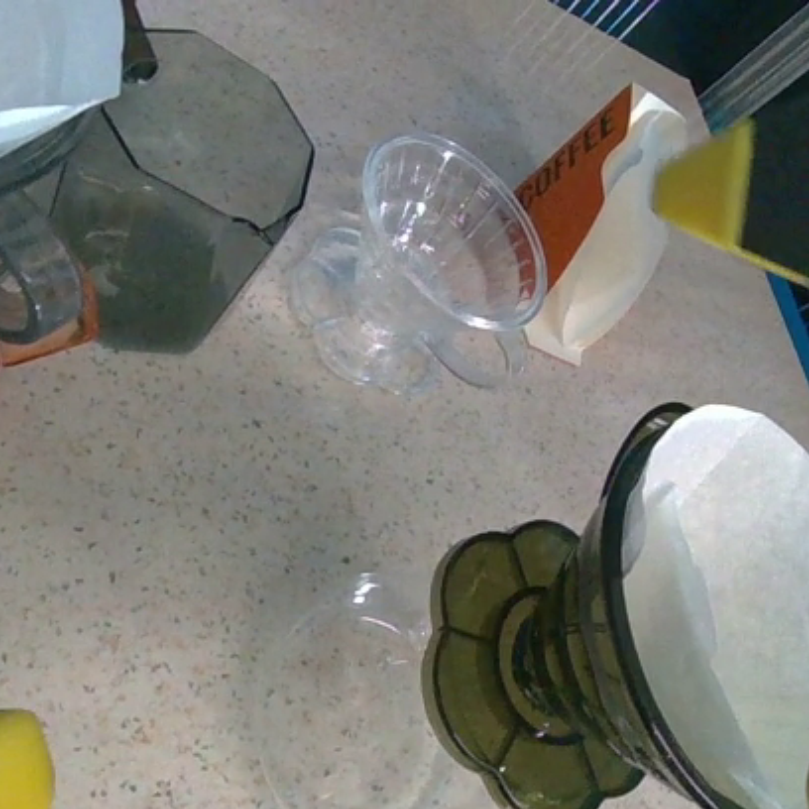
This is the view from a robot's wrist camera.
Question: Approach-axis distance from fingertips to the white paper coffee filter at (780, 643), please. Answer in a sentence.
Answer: The fingertips would come level with the white paper coffee filter at (780, 643) after a forward move of 9.0cm.

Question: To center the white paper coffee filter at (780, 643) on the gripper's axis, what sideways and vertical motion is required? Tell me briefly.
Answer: Move the gripper 9.0cm to the right and 5.5cm down.

